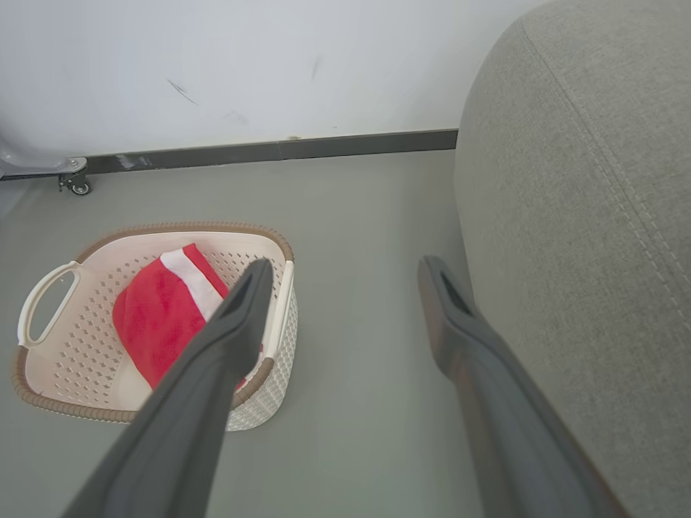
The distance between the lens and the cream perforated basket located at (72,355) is 43 cm.
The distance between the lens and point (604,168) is 21 cm.
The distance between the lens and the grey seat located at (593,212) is 21 cm.
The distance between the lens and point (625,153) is 21 cm.
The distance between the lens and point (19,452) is 45 cm.
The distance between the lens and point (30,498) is 42 cm.
